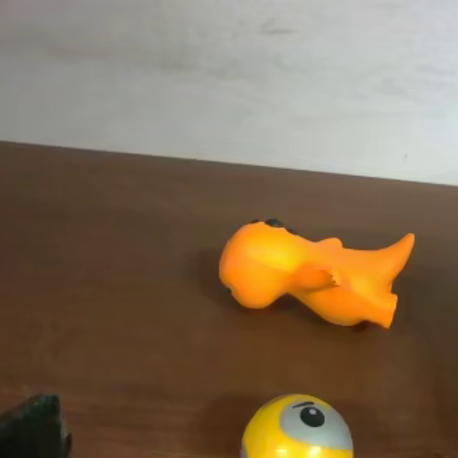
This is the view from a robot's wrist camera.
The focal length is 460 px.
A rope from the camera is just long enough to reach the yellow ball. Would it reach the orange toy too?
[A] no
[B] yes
[A]
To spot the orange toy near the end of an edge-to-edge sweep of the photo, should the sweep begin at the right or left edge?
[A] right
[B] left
[B]
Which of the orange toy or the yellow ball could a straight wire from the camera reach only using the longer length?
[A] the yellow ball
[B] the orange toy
[B]
